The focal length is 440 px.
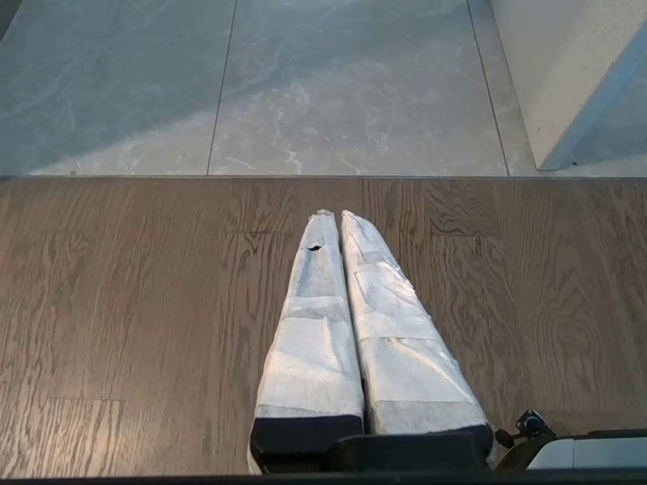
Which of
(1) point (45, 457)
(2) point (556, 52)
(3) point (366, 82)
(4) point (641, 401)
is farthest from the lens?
(3) point (366, 82)

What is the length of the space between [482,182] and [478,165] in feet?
0.15

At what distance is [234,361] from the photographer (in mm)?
715

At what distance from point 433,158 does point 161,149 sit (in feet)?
1.91

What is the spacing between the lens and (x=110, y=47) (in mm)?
1094

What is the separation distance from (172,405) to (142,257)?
28.1 centimetres

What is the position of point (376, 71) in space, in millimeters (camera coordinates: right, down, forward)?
(123, -407, 1058)

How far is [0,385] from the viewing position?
2.240 ft

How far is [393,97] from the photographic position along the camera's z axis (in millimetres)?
1018

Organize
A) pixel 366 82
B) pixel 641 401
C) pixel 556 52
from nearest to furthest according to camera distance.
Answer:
pixel 641 401
pixel 556 52
pixel 366 82

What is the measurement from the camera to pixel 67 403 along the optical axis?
0.67m

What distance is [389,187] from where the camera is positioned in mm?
892

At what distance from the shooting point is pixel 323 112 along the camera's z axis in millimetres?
990

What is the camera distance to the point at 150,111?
98.5 cm

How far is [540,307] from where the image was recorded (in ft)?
2.55

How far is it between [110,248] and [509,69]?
3.210 feet

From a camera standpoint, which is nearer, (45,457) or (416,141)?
(45,457)

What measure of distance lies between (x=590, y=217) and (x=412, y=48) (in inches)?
22.42

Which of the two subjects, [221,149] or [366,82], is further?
[366,82]

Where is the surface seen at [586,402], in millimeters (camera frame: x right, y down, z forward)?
(410, 251, 702)

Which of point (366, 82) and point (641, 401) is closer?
point (641, 401)

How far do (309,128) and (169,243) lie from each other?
1.284 feet

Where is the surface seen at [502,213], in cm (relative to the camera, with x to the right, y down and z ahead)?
(34.4, -5.6, 86.8)
